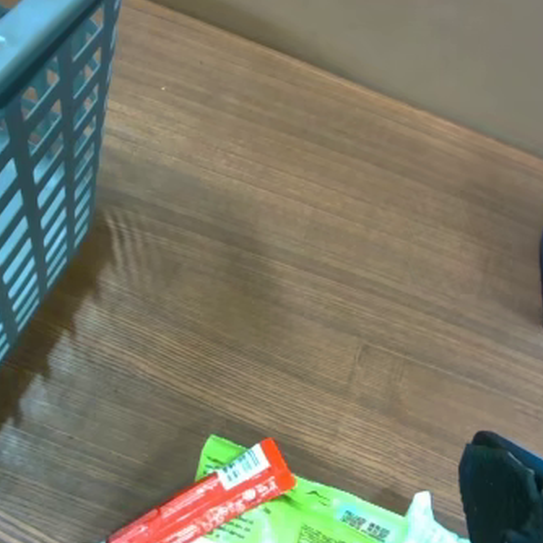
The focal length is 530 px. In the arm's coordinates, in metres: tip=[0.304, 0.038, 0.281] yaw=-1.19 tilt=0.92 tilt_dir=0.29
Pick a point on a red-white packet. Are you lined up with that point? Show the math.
Red-white packet: at (252, 480)
Where the gripper would land if it went straight down: (144, 515)
Error right in the picture ≈ 0.067 m
Error up in the picture ≈ 0.022 m
Picture right, in the arm's axes = (cos(yaw), sin(yaw)) = (cos(-1.19), sin(-1.19)) = (0.372, -0.928)
Picture up, in the arm's axes = (-sin(yaw), cos(yaw)) = (0.928, 0.372)
Move = error right × picture right + error up × picture up = 0.067 × (0.372, -0.928) + 0.022 × (0.928, 0.372) = (0.045, -0.054) m
New position = tip + move = (0.304, 0.038) + (0.045, -0.054) = (0.349, -0.016) m
Length of the move = √(0.045² + (-0.054)²) = 0.070 m
Lined up (within 0.02 m)? 0.070 ≥ 0.02, so no
